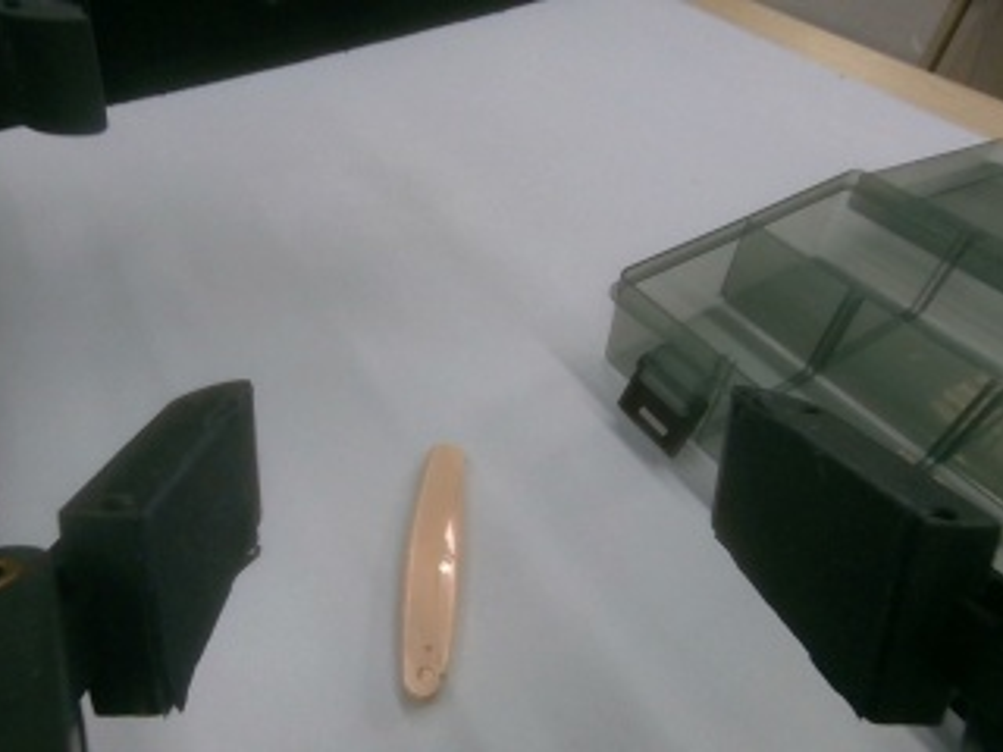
- Is a rightward sweep from the image centre the one that risks meeting the box seen at (860, 330)?
- Yes.
- If the centre marker had to be moved to sit on the box seen at (860, 330), should the marker go right or left?
- Right.
